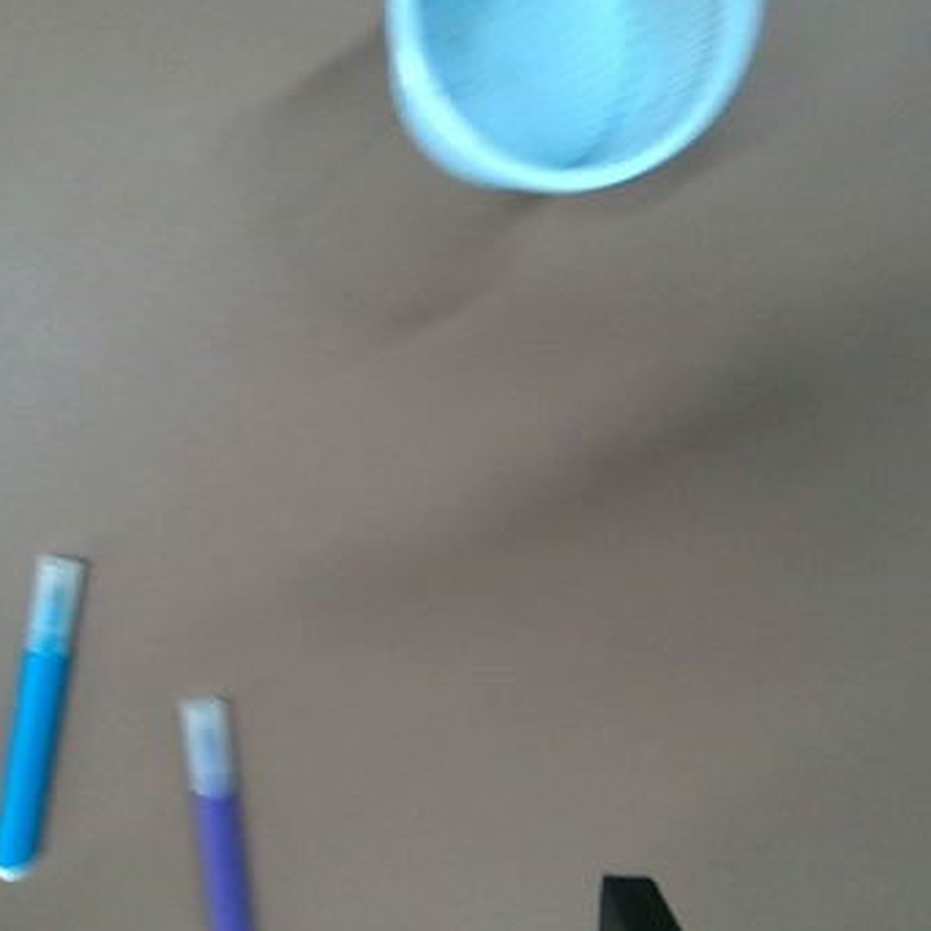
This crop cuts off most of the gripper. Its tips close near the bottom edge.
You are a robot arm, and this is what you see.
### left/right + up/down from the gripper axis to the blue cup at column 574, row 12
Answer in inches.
3 inches right; 8 inches up

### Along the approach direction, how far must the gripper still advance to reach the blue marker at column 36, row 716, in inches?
9 inches

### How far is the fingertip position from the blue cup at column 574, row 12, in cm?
30 centimeters

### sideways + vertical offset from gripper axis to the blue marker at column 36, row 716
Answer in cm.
11 centimeters left; 5 centimeters down

